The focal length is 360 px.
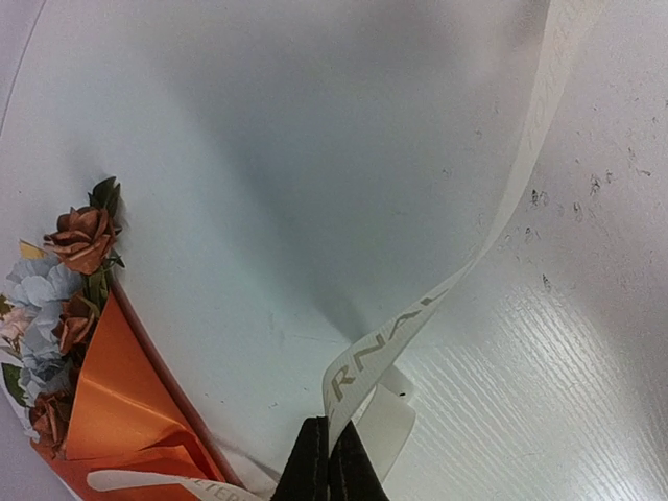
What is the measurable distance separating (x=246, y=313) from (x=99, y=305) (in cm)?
10.9

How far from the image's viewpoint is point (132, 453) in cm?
20.6

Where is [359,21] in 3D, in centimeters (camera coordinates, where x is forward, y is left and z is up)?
(13.0, -1.4, 9.6)

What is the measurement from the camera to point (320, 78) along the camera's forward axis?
142 millimetres

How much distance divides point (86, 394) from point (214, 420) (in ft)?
0.298

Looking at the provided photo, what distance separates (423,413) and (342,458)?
0.106 m

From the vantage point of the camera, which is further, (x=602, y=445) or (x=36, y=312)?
(x=36, y=312)

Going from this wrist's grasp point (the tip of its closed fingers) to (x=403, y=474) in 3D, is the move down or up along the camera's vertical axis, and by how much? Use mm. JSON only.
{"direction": "down", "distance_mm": 74}

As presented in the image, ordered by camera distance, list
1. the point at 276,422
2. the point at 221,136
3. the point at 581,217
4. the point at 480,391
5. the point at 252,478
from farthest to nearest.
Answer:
the point at 252,478
the point at 276,422
the point at 221,136
the point at 480,391
the point at 581,217

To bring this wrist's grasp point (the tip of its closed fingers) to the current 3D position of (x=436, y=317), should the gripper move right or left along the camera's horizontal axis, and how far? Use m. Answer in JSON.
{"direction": "right", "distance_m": 0.045}

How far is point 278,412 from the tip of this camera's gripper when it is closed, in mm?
113

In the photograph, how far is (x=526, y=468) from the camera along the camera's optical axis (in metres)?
0.144

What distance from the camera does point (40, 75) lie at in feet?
0.751

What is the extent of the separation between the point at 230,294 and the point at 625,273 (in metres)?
0.189

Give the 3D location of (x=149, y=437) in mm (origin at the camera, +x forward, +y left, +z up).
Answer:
(205, 122, -129)

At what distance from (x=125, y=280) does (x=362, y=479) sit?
0.218 metres

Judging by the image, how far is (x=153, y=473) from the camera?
20.3 cm

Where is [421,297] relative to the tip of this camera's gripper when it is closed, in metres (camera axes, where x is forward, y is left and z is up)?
(0.053, -0.038, 0.031)

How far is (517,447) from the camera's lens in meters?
0.144

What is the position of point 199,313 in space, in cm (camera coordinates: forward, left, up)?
(20.0, 7.4, -3.7)

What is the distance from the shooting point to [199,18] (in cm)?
15.7

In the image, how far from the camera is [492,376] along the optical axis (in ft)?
0.467

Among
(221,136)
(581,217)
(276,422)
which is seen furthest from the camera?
(276,422)

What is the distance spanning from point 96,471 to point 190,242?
21.6 centimetres

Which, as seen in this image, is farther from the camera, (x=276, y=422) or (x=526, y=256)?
(x=276, y=422)

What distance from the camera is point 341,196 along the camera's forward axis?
15.1cm

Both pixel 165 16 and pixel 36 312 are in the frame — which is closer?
pixel 165 16
